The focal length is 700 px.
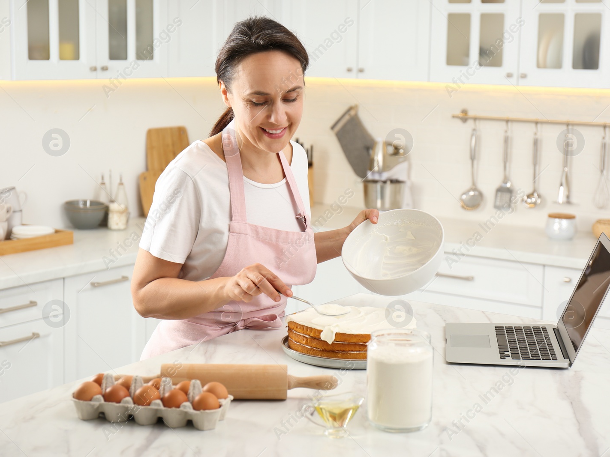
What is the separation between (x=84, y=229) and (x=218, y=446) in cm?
240

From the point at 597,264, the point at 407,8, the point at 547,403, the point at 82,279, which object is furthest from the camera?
the point at 407,8

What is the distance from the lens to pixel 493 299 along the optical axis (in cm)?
301

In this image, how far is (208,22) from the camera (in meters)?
3.39

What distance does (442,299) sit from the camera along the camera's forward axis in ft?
10.3

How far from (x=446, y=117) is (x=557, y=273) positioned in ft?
3.58

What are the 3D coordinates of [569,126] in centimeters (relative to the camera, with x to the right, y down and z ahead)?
(122, -47, 324)

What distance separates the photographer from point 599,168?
3.19m

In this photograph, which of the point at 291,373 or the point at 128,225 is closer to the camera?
the point at 291,373

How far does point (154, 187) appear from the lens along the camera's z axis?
12.1 ft

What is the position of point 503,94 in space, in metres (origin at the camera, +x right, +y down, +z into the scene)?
(0.96, -0.65, 3.39)

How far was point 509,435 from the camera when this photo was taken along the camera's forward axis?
3.63 ft

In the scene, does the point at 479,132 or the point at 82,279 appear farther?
the point at 479,132

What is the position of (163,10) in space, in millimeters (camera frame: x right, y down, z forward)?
(-635, -981, 3166)

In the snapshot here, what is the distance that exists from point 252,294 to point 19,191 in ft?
6.80

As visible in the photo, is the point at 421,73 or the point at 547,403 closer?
the point at 547,403

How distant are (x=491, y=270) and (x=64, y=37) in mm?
1985

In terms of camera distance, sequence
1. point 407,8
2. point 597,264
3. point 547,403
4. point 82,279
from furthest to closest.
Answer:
point 407,8
point 82,279
point 597,264
point 547,403

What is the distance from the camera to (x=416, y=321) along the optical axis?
5.51 feet

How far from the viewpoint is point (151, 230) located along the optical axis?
1548mm

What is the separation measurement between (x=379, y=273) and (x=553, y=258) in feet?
4.64

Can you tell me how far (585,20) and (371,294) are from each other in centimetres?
174

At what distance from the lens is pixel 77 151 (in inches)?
128
